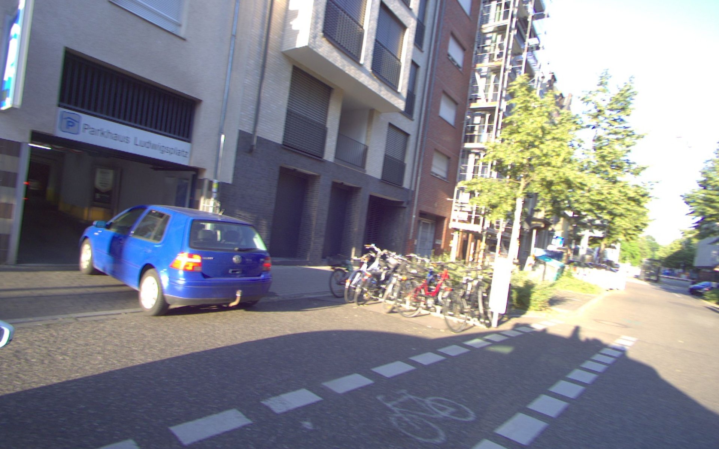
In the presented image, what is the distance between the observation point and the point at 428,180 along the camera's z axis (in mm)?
17598

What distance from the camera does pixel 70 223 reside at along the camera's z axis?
40.8 feet

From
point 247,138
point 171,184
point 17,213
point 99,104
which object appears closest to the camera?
point 17,213

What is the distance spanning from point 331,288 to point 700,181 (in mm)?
33992

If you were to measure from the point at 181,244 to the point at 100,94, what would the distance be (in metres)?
4.44

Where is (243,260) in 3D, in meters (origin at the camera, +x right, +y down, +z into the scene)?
(-1.66, 0.36, 5.22)

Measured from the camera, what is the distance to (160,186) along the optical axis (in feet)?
35.0

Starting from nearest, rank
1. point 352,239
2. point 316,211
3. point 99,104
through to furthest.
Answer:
point 99,104 < point 316,211 < point 352,239

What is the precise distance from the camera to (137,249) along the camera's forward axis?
208 inches

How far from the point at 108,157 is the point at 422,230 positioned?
14.1m

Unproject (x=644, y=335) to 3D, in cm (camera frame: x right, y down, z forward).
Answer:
(658, 225, 858)

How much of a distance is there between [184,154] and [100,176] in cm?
610

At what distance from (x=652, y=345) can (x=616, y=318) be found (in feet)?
11.7

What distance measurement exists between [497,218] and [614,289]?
17.7 m

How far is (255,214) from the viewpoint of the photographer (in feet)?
33.0

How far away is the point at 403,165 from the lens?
52.1ft

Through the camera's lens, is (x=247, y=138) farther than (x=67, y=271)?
Yes

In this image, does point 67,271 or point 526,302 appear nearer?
point 67,271

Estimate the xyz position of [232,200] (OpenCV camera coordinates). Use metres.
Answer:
(-3.29, -0.84, 9.45)

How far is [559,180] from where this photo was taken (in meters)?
10.1

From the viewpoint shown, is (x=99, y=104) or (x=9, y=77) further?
(x=99, y=104)

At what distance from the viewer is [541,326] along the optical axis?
7.95 m

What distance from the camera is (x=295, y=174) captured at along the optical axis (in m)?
11.7
